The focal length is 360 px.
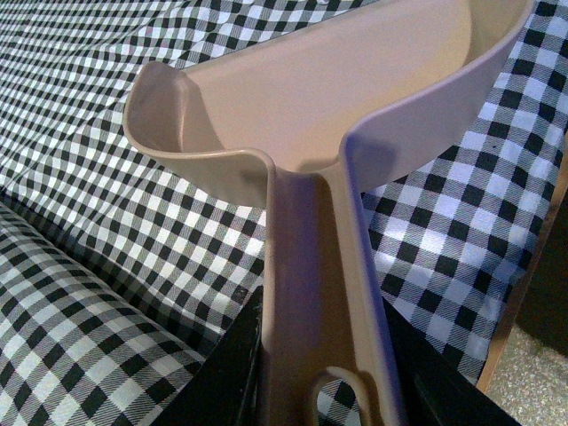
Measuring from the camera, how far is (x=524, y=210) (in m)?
0.18

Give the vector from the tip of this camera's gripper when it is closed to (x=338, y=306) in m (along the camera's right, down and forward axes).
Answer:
(0.005, 0.002, -0.010)

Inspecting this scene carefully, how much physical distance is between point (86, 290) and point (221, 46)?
0.723 feet

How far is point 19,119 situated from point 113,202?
25.4 centimetres

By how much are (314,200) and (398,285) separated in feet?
0.30

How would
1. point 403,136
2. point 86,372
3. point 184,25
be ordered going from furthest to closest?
point 184,25, point 86,372, point 403,136

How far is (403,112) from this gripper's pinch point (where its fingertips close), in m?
0.06

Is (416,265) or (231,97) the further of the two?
(231,97)

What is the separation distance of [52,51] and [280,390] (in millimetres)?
551

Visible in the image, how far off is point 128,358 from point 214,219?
0.10 m

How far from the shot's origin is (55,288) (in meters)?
0.21

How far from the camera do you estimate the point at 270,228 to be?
9.6 centimetres

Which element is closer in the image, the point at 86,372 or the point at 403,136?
the point at 403,136

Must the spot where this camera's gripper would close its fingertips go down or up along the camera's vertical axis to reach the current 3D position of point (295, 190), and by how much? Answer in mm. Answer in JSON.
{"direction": "up", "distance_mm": 30}

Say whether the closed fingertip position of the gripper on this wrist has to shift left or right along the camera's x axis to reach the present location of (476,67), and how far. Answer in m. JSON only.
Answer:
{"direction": "right", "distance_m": 0.050}

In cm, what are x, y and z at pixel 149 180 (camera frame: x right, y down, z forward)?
(-10.8, -3.0, 28.4)

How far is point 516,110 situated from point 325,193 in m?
0.14

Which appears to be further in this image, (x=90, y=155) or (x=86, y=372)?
(x=90, y=155)

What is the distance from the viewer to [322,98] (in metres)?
0.20

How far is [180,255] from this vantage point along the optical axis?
25.1 cm

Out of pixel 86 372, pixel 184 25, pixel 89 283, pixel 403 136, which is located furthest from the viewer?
pixel 184 25

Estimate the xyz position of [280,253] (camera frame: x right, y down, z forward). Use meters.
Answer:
(-0.001, 0.009, 0.094)

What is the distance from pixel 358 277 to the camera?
8.3cm

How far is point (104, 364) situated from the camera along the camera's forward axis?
0.17m

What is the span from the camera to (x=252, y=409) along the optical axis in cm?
6.8

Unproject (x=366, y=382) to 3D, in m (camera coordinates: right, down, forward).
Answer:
(0.018, 0.035, 0.075)

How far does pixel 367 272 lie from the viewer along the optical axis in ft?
0.27
